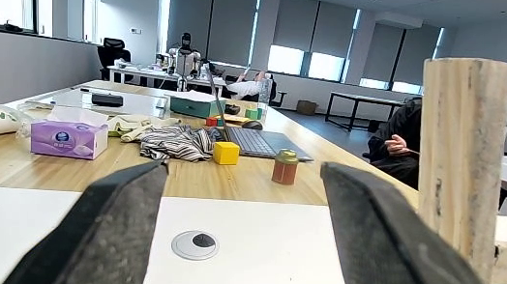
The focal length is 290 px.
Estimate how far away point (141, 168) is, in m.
0.09
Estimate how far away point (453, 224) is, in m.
0.16
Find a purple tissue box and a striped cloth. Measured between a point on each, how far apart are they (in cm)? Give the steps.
Purple tissue box: at (76, 140), depth ≈ 58.3 cm
Striped cloth: at (180, 142), depth ≈ 68.5 cm
Gap across the image ≈ 18.6 cm
Depth gap = 68.5 - 58.3 = 10.2 cm
Total distance = √(gap across the image² + depth gap²) = √(18.6² + 10.2²) = 21.2 cm
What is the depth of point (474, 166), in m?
0.15
